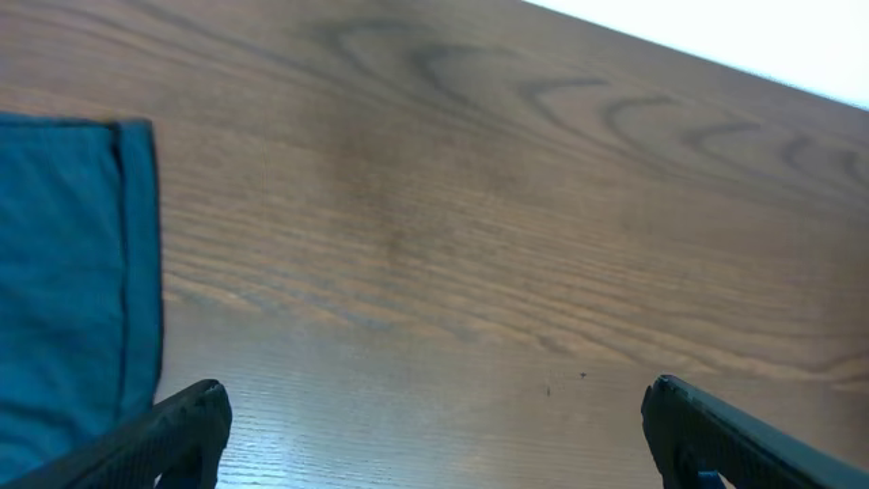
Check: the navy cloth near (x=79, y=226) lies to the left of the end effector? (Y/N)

Y

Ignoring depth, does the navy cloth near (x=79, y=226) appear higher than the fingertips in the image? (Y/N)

Y

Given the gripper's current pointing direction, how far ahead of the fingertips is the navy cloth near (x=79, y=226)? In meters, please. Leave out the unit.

0.221

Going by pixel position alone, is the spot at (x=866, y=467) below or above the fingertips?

below

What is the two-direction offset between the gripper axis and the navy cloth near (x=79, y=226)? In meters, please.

left: 0.262 / down: 0.056

